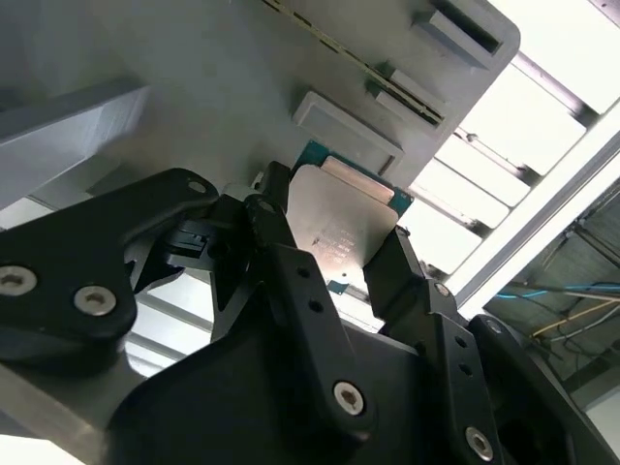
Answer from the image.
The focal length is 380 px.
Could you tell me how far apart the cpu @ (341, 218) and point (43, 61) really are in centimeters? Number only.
16.8
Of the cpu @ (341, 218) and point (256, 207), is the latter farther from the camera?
no
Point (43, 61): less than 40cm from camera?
yes
